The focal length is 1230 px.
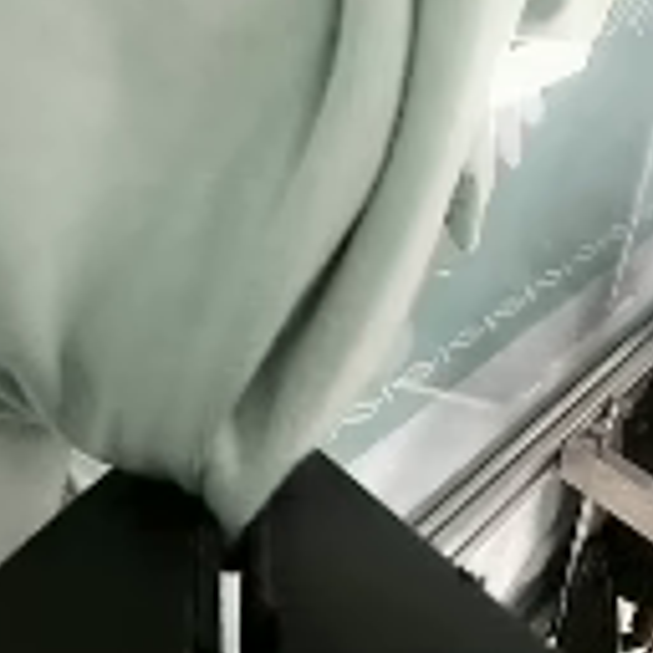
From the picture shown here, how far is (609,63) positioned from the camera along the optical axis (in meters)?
0.480

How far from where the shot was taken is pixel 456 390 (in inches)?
18.19

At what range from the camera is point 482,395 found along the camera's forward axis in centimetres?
48.6

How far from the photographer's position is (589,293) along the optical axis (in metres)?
0.555

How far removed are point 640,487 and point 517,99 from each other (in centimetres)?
19.4

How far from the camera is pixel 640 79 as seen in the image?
515 mm

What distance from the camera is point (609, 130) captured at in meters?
0.505

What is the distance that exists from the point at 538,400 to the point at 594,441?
40 millimetres

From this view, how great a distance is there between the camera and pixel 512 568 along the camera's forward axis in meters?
0.591

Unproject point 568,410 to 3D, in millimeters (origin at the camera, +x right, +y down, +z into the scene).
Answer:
(110, 38, 569)

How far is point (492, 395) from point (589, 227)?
8.8cm

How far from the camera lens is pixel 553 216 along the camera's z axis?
48.5cm

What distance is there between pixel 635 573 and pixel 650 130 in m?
0.228

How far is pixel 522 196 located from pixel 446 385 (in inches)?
2.94

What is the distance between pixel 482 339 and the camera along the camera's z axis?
46.6 centimetres

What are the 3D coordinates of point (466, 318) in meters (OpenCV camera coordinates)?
(0.050, -0.003, 0.448)

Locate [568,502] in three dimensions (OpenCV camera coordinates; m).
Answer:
(0.121, 0.088, 0.631)

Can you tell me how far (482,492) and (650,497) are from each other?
7.3 centimetres
